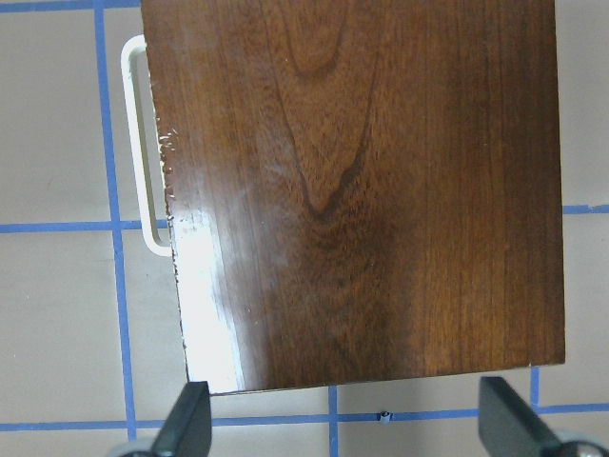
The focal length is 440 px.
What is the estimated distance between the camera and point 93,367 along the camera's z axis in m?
0.52

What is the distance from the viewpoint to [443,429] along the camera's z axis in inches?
21.25

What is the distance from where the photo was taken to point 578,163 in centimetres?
51.1

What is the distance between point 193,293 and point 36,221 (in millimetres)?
318

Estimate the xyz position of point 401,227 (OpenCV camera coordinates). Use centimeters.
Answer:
(6.3, -0.2, 29.3)

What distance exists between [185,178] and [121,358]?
1.088ft

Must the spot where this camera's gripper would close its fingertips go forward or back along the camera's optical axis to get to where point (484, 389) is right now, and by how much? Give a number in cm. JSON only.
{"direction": "back", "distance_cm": 1.9}

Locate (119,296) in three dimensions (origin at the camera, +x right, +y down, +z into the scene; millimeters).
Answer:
(-219, 77, 515)

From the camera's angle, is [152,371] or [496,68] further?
[152,371]

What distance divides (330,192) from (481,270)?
115 mm

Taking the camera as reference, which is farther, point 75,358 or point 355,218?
point 75,358

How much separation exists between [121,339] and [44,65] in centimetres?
32.1

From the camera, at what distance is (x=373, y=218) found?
0.29 m

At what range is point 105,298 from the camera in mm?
515

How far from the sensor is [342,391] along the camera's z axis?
530 mm

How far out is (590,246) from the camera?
522 millimetres

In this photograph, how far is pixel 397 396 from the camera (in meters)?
0.53

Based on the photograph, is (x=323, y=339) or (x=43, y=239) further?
(x=43, y=239)

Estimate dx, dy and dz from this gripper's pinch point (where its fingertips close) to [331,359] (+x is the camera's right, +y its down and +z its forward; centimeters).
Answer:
(0.4, 3.1, 14.3)

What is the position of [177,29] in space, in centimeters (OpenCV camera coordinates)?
(-8.1, -12.6, 27.7)

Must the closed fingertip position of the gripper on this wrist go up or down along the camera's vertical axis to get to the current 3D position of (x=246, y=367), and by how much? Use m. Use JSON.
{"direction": "down", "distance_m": 0.037}

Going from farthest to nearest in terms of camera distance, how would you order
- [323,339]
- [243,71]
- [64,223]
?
[64,223] > [323,339] > [243,71]

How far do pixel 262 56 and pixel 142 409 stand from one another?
445 millimetres

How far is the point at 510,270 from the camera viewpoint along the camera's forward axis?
0.30m

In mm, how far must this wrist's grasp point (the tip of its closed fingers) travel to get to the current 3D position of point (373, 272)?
143

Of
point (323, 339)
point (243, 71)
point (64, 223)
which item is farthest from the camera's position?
point (64, 223)

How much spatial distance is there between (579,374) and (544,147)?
0.39m
